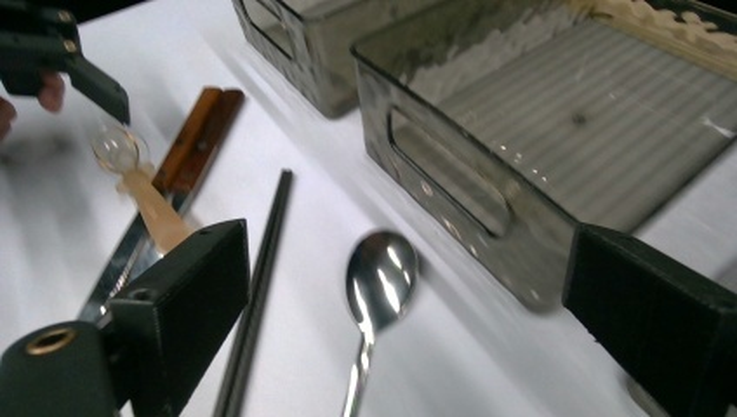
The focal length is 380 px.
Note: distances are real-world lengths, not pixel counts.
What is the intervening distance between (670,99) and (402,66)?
7.47 inches

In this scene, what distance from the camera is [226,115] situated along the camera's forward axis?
27.7 cm

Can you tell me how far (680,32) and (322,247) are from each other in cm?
31.0

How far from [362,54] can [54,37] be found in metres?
0.19

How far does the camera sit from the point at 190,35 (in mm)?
360

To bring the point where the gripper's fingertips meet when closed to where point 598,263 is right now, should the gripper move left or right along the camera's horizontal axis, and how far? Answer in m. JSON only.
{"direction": "right", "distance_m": 0.042}

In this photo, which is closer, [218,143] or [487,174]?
[487,174]

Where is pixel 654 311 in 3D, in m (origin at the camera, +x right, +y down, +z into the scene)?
(0.053, 0.019, 0.070)

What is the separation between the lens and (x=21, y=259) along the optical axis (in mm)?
230

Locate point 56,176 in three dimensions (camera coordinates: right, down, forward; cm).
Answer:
(-22.3, -2.3, 26.8)

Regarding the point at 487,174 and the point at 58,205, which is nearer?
the point at 487,174

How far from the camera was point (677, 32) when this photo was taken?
284 mm

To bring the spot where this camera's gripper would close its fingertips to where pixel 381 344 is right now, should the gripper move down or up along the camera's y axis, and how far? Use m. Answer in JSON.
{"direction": "down", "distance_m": 0.059}

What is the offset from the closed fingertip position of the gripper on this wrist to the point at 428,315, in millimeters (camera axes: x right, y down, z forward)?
(21, 47, 76)

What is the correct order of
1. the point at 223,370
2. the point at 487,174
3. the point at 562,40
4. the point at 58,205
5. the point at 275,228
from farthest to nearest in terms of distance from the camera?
the point at 562,40
the point at 58,205
the point at 275,228
the point at 223,370
the point at 487,174

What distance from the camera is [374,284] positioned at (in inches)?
7.35

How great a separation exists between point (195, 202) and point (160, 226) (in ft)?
0.13

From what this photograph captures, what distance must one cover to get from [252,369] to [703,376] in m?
0.17

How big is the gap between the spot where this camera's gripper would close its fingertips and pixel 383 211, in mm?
114

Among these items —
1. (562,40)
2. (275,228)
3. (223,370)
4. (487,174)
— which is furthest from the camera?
(562,40)

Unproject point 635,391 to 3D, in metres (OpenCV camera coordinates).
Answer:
(0.114, 0.078, 0.160)

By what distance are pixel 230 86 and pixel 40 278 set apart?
7.31 inches

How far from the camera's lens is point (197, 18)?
0.38m

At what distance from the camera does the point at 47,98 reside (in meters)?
0.22

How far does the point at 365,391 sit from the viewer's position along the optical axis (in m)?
0.17

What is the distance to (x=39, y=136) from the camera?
0.964 ft
